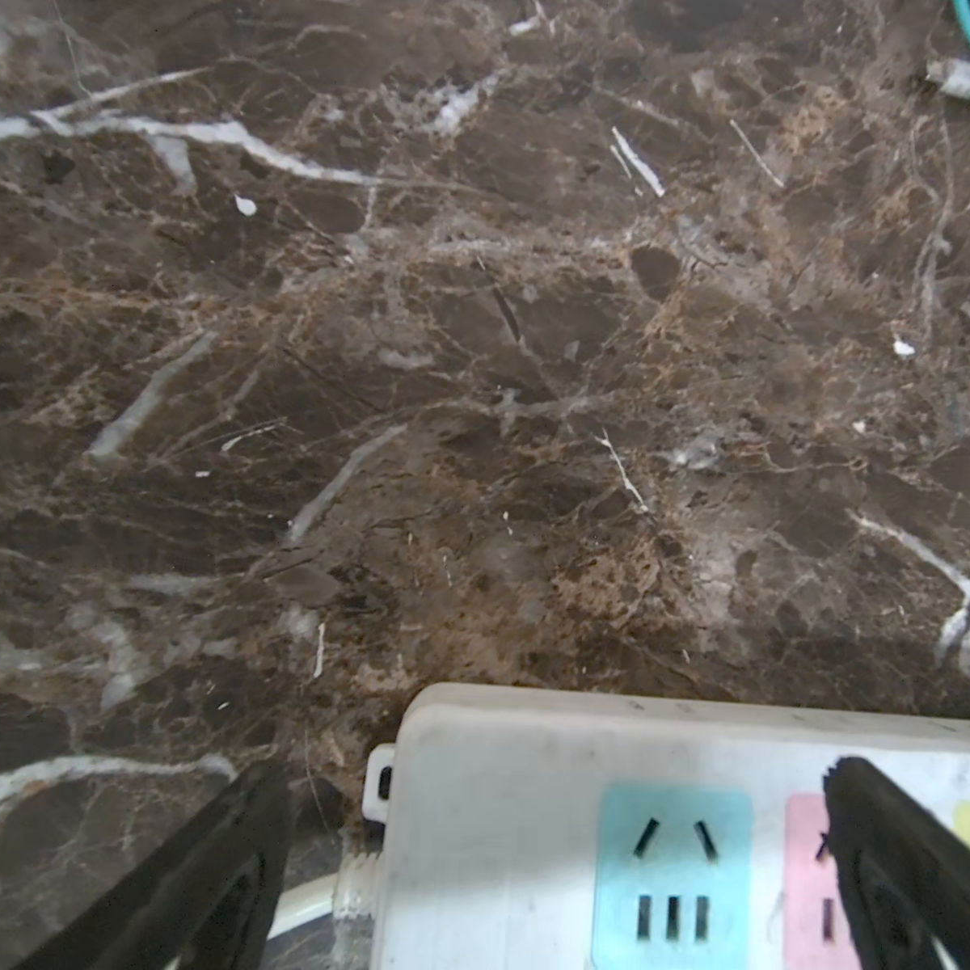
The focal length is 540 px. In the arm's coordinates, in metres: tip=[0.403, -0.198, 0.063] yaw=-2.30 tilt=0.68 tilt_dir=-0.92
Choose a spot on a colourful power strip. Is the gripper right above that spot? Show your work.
Colourful power strip: at (500, 839)
Going straight down, the gripper lands at: (536, 765)
Offset right in the picture ≈ -0.007 m
Offset up in the picture ≈ -0.013 m
Picture right, in the arm's axes = (cos(yaw), sin(yaw)) = (cos(-2.30), sin(-2.30)) = (-0.666, -0.746)
Picture up, in the arm's axes = (-sin(yaw), cos(yaw)) = (0.746, -0.666)
Move = offset right × picture right + offset up × picture up = -0.007 × (-0.666, -0.746) + (-0.013) × (0.746, -0.666) = (-0.005, 0.014) m
Target = tip + move = (0.403, -0.198) + (-0.005, 0.014) = (0.398, -0.184) m
Length of the move = √((-0.005)² + 0.014²) = 0.015 m
Lined up (within 0.02 m)? 0.015 < 0.02, so yes
